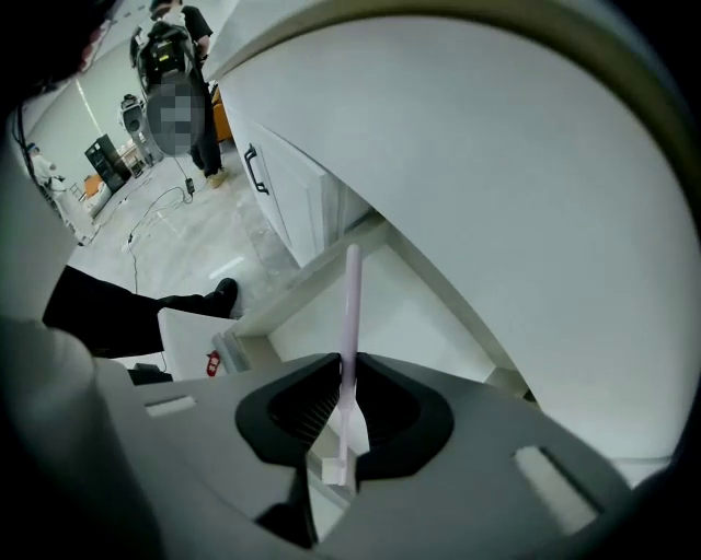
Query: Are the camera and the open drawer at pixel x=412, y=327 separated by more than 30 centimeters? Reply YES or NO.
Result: NO.
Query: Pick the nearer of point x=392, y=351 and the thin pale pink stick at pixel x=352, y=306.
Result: The thin pale pink stick at pixel x=352, y=306.
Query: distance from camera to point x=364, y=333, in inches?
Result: 7.7 inches.
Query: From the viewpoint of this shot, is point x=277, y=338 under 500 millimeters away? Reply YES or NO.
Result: YES.
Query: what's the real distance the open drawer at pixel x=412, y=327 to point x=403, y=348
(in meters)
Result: 0.028 meters.
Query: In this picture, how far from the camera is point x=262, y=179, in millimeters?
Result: 346 millimeters.
